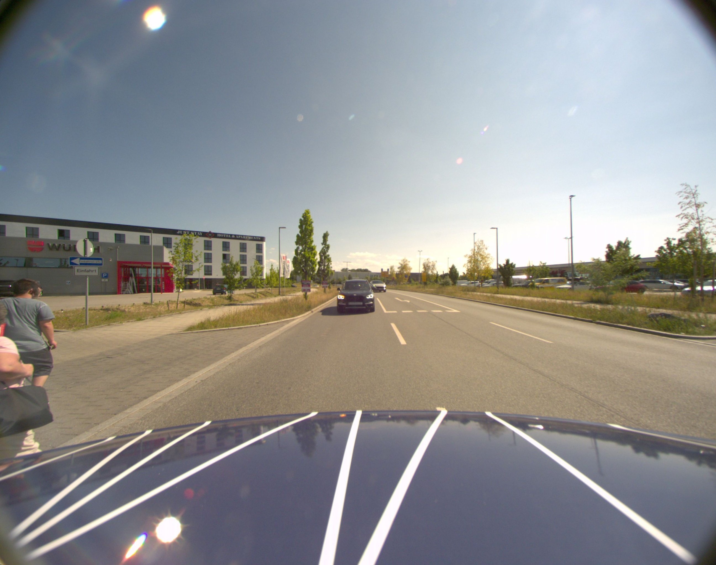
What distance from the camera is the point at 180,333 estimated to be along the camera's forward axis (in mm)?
8160

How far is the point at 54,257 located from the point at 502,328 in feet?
152

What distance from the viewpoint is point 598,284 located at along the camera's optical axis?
16101 millimetres

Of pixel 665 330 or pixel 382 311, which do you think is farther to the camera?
pixel 382 311

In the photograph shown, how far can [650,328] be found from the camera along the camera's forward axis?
7638 millimetres

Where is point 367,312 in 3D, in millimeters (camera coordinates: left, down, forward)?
(-439, 1442, 13261)

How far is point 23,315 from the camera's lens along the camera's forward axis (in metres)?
3.03

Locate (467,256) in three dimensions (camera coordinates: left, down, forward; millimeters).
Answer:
(-15113, -4057, 35204)

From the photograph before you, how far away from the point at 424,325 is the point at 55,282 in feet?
143

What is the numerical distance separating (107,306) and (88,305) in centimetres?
573

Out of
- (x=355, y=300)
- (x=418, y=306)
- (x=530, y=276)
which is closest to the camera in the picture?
(x=355, y=300)

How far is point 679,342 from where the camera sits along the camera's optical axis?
665 centimetres

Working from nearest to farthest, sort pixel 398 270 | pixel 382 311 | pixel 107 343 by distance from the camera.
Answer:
pixel 107 343 → pixel 382 311 → pixel 398 270

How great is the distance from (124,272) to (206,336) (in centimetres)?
3803

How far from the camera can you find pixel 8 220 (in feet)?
154

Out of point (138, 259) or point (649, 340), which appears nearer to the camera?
point (649, 340)

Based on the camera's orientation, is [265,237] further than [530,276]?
Yes

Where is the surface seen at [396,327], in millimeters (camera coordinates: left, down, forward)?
(-1308, 1478, 8883)

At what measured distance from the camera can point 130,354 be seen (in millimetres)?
5922

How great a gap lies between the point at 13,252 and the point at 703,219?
2279 inches

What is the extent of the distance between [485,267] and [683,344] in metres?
29.0

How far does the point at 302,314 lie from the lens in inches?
478

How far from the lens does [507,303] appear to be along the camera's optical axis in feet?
51.5
